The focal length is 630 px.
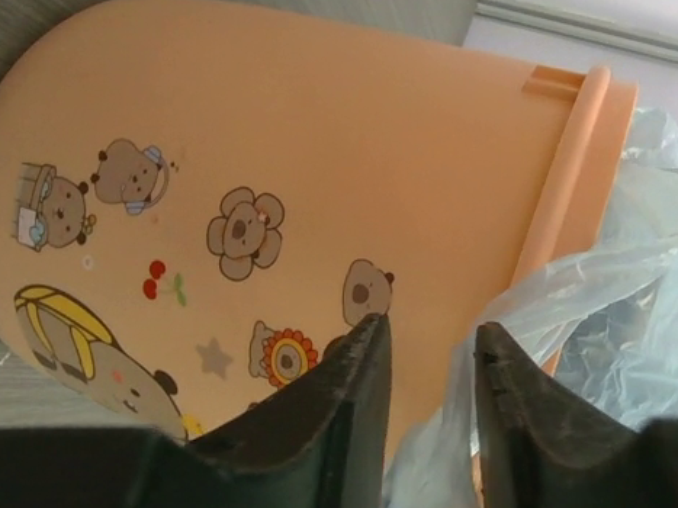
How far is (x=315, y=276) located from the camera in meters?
0.206

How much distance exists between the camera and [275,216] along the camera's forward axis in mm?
213

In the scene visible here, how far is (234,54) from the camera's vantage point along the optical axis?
24.5 centimetres

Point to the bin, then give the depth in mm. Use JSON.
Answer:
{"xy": [260, 118], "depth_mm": 227}

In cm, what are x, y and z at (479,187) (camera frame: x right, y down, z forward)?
(4.5, -2.1, 19.4)

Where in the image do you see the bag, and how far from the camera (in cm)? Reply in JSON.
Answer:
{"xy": [638, 263], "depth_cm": 15.7}

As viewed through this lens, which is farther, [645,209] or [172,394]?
[172,394]

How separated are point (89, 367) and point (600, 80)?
0.734ft

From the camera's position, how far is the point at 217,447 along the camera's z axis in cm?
7.7

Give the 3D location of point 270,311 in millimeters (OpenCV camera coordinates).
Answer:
(-21, 19, 212)

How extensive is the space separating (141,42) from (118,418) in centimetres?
25.5

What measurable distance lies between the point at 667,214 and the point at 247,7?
20.0cm

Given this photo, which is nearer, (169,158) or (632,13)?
(169,158)

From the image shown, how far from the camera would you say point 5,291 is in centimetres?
26.7

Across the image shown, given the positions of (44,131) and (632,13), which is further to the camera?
(632,13)

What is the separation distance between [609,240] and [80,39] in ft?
0.718

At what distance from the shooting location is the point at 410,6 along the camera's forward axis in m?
0.677

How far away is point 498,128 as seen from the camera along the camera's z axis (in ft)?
0.669

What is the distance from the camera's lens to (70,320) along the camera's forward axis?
25.3 centimetres
